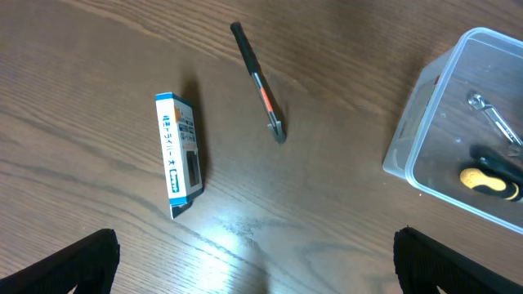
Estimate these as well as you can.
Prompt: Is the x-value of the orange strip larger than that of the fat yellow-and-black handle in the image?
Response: No

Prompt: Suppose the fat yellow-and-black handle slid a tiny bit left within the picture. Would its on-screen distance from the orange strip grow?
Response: No

